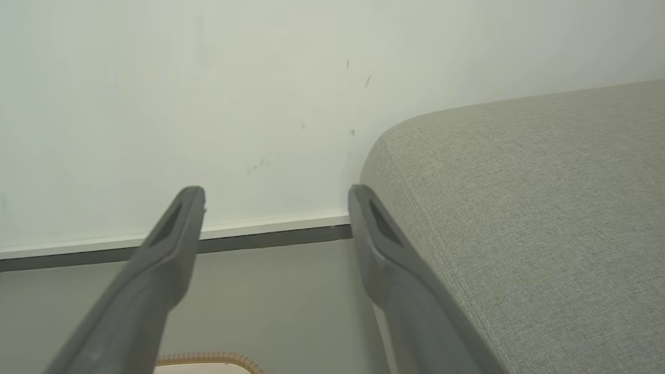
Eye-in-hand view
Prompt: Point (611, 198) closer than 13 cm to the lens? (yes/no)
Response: no

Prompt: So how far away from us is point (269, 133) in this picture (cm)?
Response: 67.0 cm

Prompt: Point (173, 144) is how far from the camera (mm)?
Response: 662 mm

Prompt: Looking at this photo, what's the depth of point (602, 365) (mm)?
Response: 217 mm

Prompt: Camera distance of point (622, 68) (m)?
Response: 0.662 m

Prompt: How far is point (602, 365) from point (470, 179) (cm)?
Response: 19.2 cm

